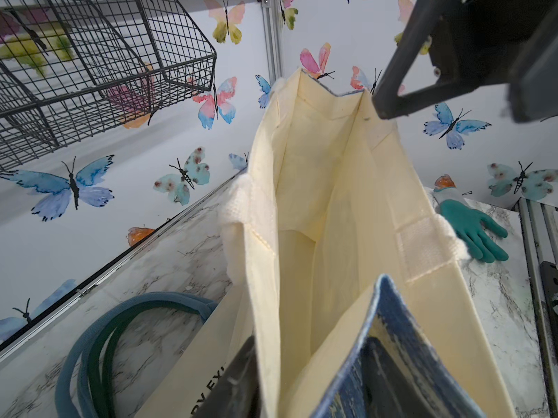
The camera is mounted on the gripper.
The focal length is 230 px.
Operator: How far the fingers are from the canvas bag seen at (300, 202)? Round it.
Robot: 0.24 meters.
